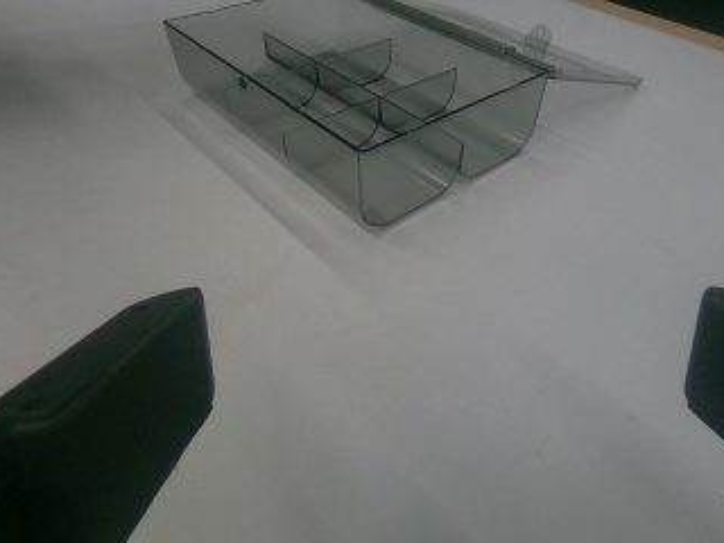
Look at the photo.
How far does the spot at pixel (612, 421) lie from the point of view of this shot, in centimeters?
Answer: It's roughly 15.6 centimeters from the lens.
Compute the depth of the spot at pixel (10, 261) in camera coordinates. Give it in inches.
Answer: The spot at pixel (10, 261) sits about 8.4 inches away.
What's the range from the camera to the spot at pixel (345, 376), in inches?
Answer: It's about 6.7 inches away.
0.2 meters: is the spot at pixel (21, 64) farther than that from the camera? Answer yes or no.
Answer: yes
